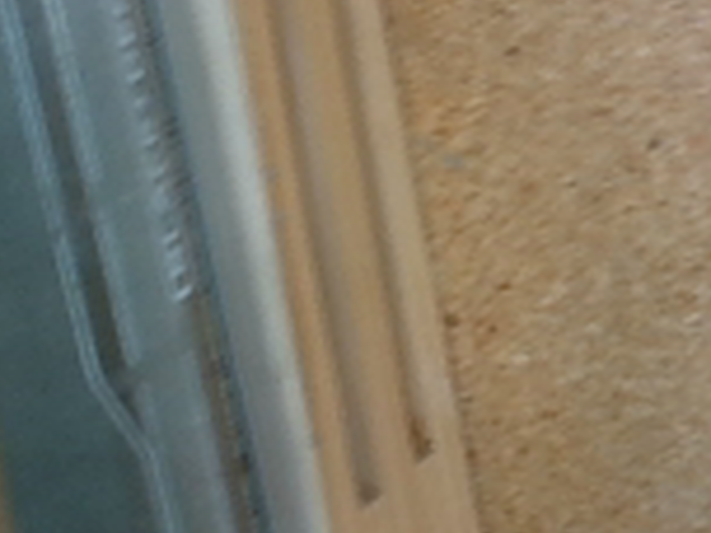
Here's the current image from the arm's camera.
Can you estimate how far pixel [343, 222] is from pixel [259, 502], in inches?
Roughly 2.2 inches

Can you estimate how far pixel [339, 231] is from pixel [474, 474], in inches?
Roughly 2.8 inches

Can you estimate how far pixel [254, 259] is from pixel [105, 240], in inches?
Roughly 1.0 inches

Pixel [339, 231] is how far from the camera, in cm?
Roughly 26.5 centimetres

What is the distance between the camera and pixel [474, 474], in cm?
Roughly 30.6 centimetres

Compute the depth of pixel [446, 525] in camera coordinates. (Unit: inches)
Roughly 11.5 inches

